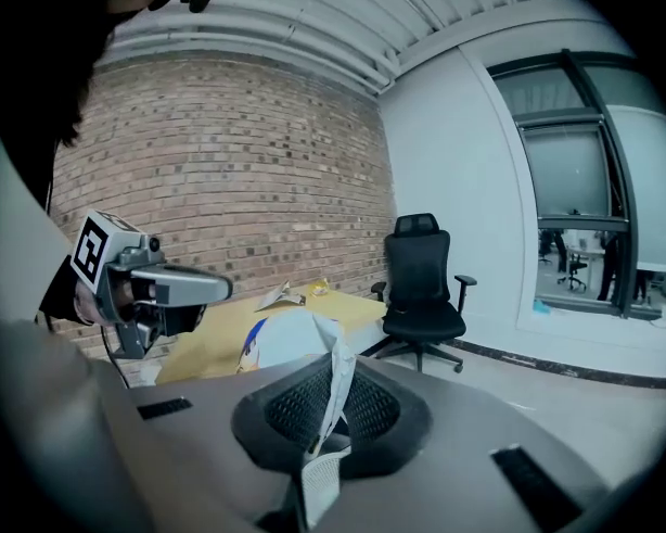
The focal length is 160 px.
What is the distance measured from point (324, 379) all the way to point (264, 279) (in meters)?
0.863

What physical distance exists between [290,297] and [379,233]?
1.048m

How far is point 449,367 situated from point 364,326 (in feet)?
3.589

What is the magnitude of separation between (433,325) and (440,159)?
1293 mm

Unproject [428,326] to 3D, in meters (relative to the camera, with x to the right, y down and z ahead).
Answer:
(0.570, 0.353, 0.851)

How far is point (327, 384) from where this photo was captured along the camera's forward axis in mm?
93

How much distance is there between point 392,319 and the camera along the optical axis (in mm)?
1002

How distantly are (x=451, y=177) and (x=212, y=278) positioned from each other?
1.556 metres

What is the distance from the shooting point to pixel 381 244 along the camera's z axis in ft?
4.593

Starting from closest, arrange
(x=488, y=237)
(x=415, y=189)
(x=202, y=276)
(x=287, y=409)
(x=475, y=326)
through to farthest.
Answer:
(x=287, y=409)
(x=202, y=276)
(x=488, y=237)
(x=475, y=326)
(x=415, y=189)

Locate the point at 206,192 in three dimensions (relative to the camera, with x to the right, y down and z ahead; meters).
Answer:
(-0.638, -0.376, 0.678)

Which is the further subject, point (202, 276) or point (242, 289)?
point (242, 289)

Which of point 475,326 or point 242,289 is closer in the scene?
point 242,289

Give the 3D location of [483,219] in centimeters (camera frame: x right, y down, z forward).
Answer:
(107.9, -34.9, 90.5)

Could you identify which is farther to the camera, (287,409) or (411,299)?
(411,299)

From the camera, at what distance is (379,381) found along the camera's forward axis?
0.223 feet

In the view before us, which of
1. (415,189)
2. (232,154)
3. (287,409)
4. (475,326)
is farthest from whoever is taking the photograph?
(415,189)

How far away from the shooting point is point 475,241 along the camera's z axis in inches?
38.36

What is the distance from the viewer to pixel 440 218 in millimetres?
1175

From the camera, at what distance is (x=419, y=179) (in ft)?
4.145

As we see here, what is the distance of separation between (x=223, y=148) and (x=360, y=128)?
1164mm

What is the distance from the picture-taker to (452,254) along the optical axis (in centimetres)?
113.5

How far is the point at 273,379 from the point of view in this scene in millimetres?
69
